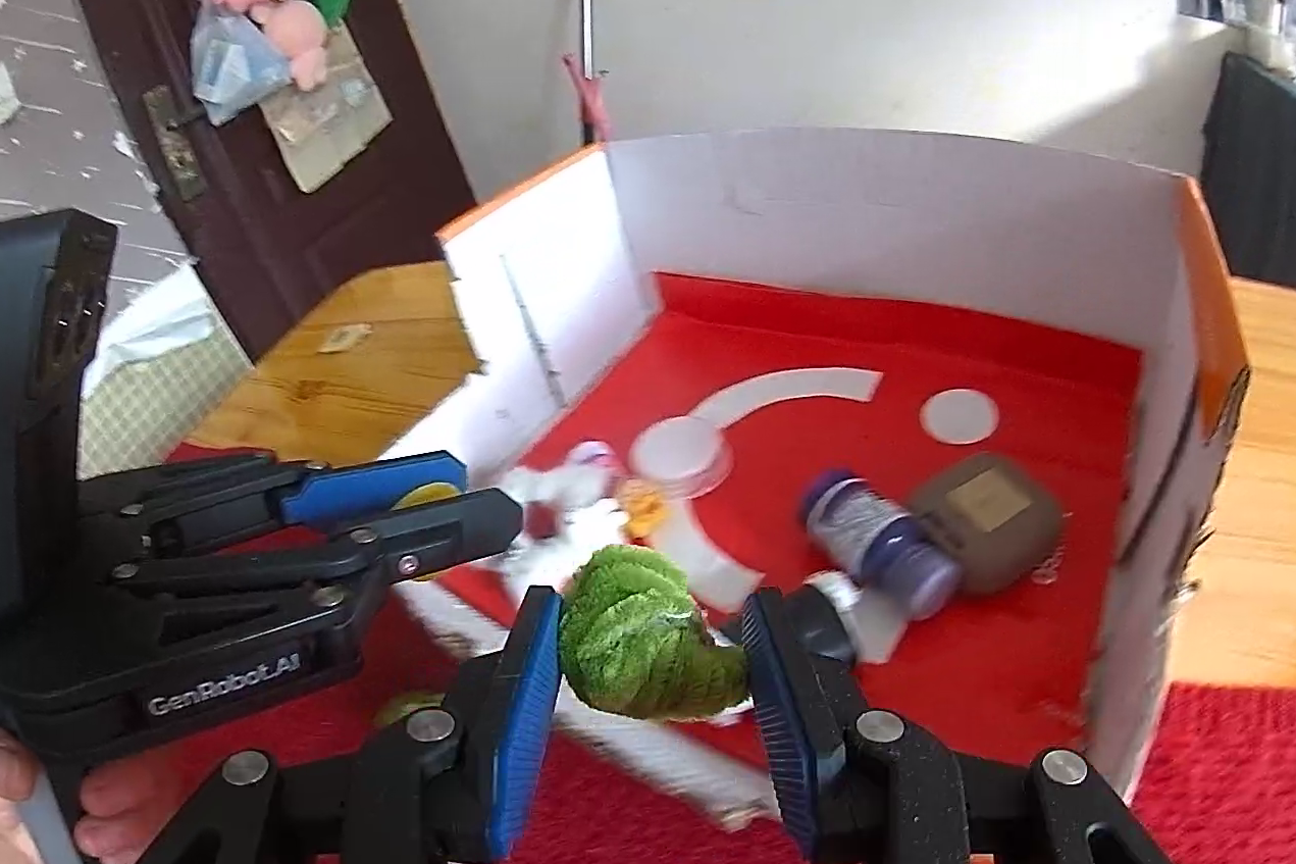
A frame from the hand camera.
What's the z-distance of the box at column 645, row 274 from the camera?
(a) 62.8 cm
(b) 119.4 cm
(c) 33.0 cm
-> (c)
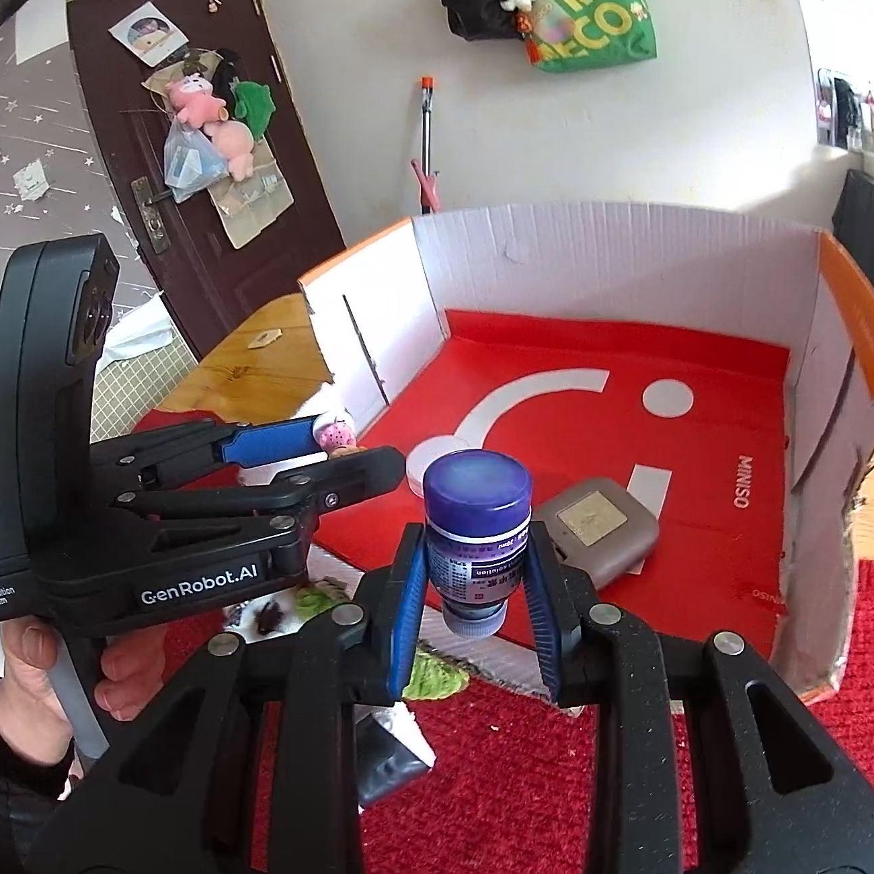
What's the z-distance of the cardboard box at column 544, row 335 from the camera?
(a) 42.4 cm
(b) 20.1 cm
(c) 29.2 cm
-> (c)
